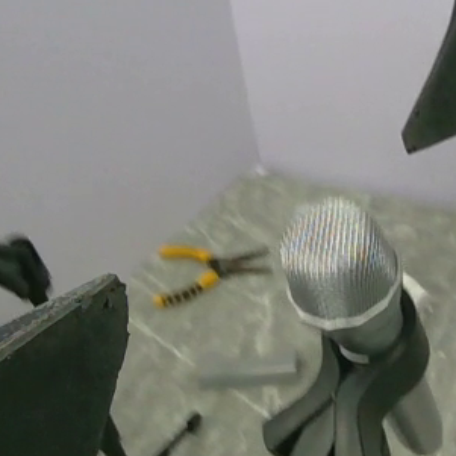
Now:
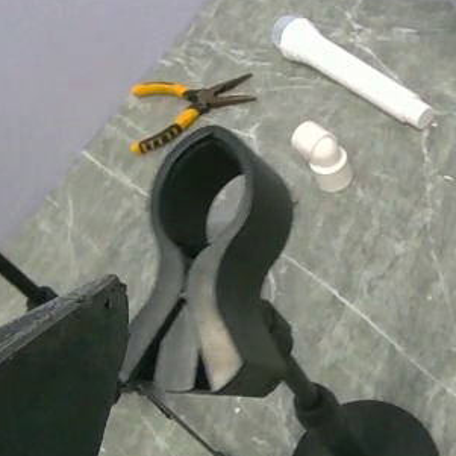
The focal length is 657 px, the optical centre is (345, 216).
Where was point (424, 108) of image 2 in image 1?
[423, 293]
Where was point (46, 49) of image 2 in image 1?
[98, 205]
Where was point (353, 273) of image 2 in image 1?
hidden
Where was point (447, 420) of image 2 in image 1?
out of view
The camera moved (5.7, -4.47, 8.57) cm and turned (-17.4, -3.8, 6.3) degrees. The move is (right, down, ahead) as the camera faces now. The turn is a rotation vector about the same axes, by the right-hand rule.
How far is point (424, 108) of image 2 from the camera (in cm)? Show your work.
Match in image 1: (423, 293)
Lens distortion: small
Corrected for the turn = (423, 293) rotated by (17.4, 3.8, -6.3) degrees = (466, 80)
Parallax in x = 466 - 424 = 42 px
Pixels from centre = 466 - 345 = 121 px
Depth = (focal length * move right - pixels from centre * move ahead) / parallax = (657 * 5.7 - 121 * 8.57) / 42 = (3744.9 - 1036.97) / 42 = 2707.93 / 42 = 64.5 cm
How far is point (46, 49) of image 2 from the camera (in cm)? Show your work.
Match in image 1: (98, 205)
Lens distortion: small
Corrected for the turn = (98, 205) rotated by (17.4, 3.8, -6.3) degrees = (126, 27)
Parallax in x = 126 - 46 = 80 px
Pixels from centre = 126 - 345 = -219 px
Depth = (focal length * move right - pixels from centre * move ahead) / parallax = (657 * 5.7 - (-219) * 8.57) / 80 = (3744.9 - (-1876.83)) / 80 = 5621.73 / 80 = 70.3 cm
